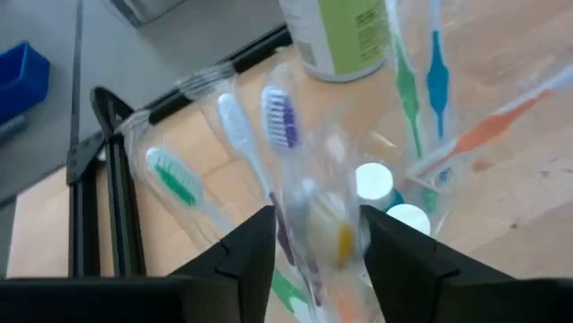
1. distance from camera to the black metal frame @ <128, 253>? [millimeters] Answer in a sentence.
The black metal frame @ <128, 253> is at a depth of 288 mm.
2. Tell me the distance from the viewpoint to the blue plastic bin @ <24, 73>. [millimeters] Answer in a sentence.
The z-distance from the camera to the blue plastic bin @ <24, 73> is 2205 mm.
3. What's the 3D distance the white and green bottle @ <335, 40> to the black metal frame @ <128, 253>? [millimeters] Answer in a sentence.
The white and green bottle @ <335, 40> and the black metal frame @ <128, 253> are 288 mm apart.
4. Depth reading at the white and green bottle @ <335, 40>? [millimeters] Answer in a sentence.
The scene depth at the white and green bottle @ <335, 40> is 267 mm.
